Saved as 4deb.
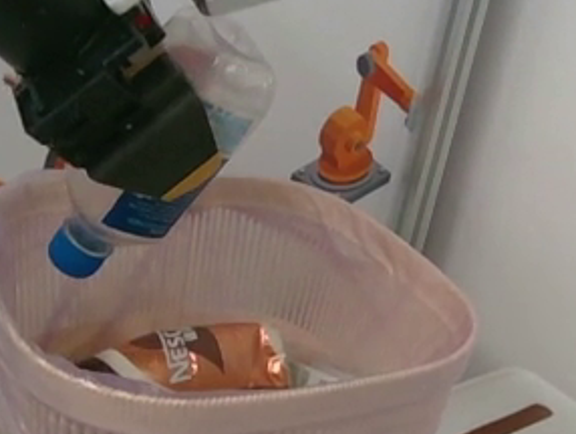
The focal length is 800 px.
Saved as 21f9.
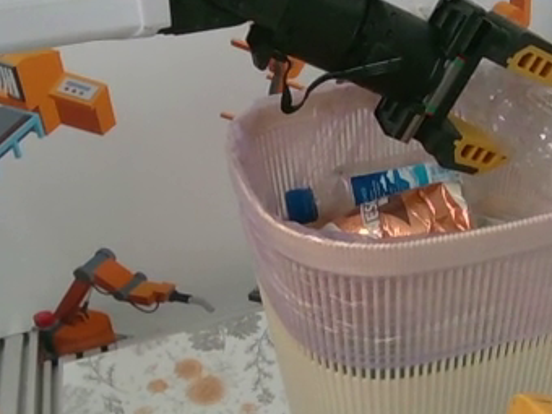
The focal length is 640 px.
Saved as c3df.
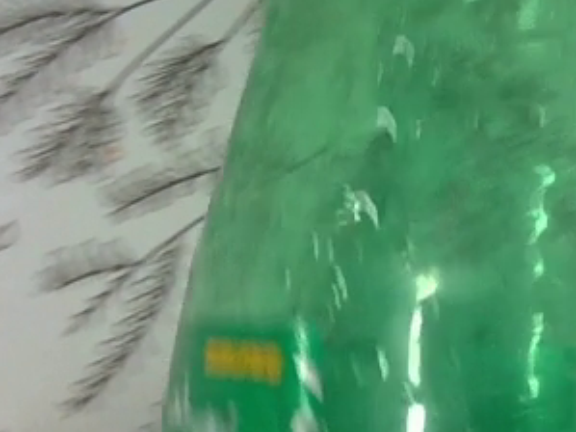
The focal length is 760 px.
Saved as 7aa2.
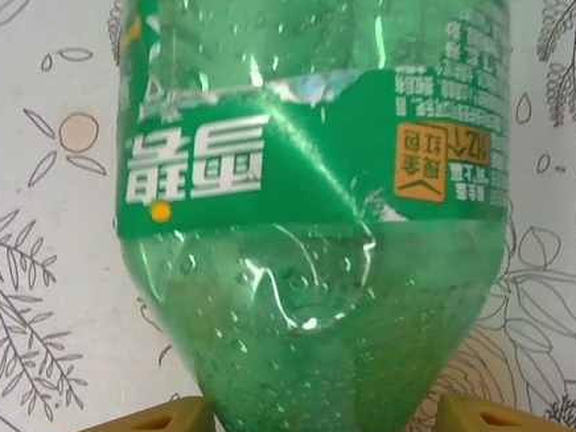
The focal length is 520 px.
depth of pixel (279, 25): 0.068 meters
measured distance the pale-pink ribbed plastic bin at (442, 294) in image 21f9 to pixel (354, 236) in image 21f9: 0.057 meters
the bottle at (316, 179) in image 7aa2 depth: 0.065 meters
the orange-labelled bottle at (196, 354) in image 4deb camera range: 0.461 meters
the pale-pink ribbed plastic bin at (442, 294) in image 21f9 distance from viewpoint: 0.346 meters
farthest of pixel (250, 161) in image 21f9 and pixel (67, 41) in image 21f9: pixel (250, 161) in image 21f9
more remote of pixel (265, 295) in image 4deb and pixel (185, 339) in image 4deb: pixel (265, 295) in image 4deb
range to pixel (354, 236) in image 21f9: 0.337 meters
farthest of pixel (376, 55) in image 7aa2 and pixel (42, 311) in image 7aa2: pixel (42, 311) in image 7aa2
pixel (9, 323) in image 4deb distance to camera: 0.335 meters
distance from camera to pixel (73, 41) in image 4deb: 0.339 meters
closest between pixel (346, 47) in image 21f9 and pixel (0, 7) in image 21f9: pixel (0, 7) in image 21f9
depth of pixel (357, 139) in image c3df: 0.075 meters
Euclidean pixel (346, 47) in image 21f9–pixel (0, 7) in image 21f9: 0.200 meters
